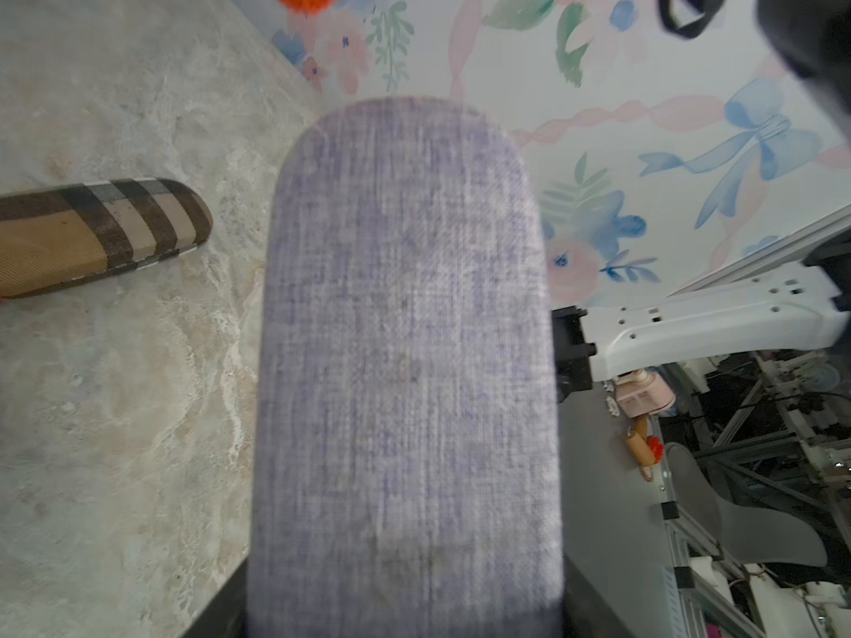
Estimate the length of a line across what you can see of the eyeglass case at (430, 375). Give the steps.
Real span ≈ 5.6 cm
Edge pixels: (259, 375), (554, 375)
Span in pixels = 554 - 259 = 295 px
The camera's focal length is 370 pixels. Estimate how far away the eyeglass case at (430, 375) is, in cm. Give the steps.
Depth = focal length * real span / span in pixels = 370 * 5.6 / 295 = 7.0 cm
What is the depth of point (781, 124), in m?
0.48
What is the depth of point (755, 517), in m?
1.28
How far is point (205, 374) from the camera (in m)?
0.28
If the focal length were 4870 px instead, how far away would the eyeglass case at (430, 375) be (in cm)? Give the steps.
Depth = focal length * real span / span in pixels = 4870 * 5.6 / 295 = 92.4 cm
